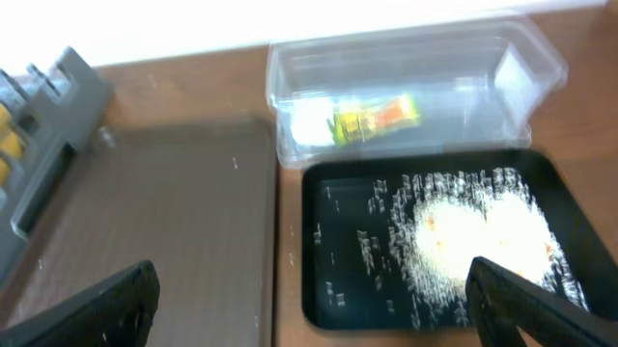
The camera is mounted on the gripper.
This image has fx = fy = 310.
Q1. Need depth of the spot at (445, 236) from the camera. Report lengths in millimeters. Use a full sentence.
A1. The z-distance from the camera to the spot at (445, 236) is 335 mm.

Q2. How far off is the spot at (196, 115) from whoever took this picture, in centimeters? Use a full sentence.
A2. The spot at (196, 115) lies at roughly 51 cm from the camera.

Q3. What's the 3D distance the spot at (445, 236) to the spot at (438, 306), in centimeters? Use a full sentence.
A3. The actual distance between the spot at (445, 236) and the spot at (438, 306) is close to 7 cm.

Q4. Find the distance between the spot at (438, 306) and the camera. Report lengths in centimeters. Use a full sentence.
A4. The spot at (438, 306) appears at a camera distance of 30 cm.

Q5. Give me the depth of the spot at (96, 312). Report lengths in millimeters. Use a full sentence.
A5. The spot at (96, 312) appears at a camera distance of 72 mm.

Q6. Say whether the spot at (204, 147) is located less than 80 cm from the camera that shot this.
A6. yes

